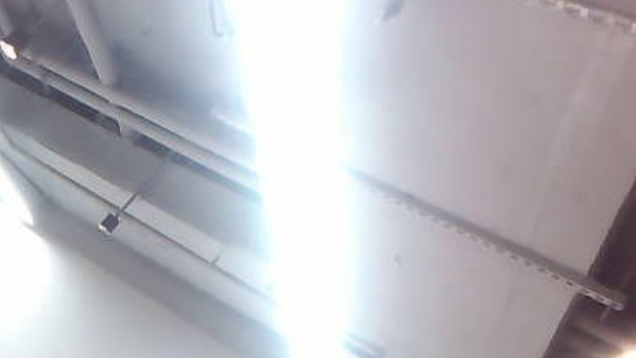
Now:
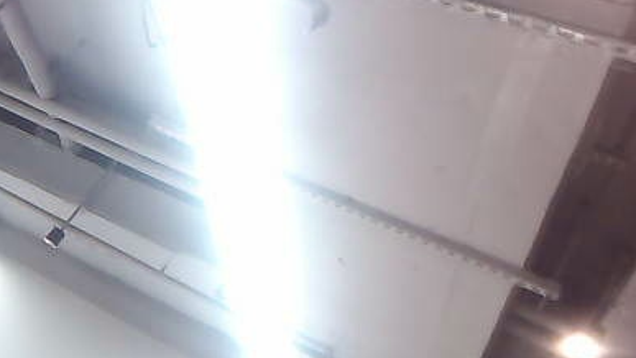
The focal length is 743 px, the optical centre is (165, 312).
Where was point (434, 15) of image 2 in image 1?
[511, 9]
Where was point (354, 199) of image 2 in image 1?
[415, 197]
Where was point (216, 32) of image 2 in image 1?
[285, 21]
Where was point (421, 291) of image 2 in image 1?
[478, 295]
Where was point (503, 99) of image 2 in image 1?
[578, 99]
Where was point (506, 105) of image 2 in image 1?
[581, 106]
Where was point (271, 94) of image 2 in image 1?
[337, 86]
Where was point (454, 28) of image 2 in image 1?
[531, 24]
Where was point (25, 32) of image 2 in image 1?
[92, 18]
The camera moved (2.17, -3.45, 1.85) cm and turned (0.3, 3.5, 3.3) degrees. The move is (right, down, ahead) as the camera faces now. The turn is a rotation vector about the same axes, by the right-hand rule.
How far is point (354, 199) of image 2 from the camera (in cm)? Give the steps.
In image 1: (415, 197)
Lens distortion: small
Without the rotation = (415, 197) rotated by (-0.3, -3.5, -3.3) degrees = (359, 190)
Parallax in y = 190 − 199 = -9 px, too small to triangulate
Estimated depth ≈ 289.4 cm
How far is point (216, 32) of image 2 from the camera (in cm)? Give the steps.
In image 1: (285, 21)
Lens distortion: small
Without the rotation = (285, 21) rotated by (-0.3, -3.5, -3.3) degrees = (222, 23)
Parallax in y = 23 − 32 = -9 px, too small to triangulate
Estimated depth ≈ 246.5 cm
